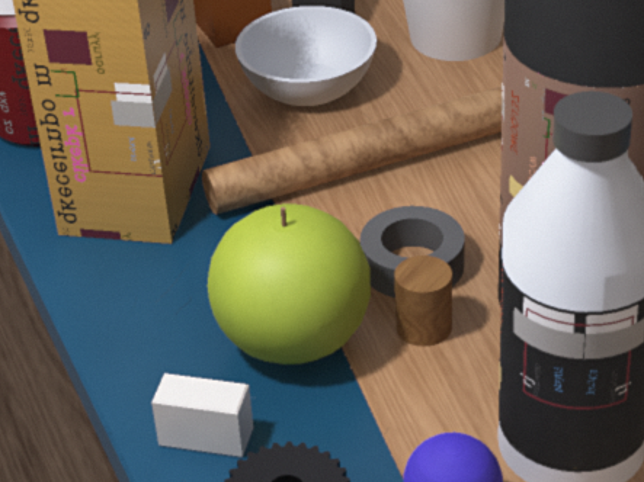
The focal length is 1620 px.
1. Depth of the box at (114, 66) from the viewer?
803 millimeters
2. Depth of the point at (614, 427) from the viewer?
695 millimeters
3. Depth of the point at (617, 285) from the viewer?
643 millimeters
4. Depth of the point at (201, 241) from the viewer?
872 millimeters
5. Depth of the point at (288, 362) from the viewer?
771 millimeters
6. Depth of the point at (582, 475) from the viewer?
711 millimeters
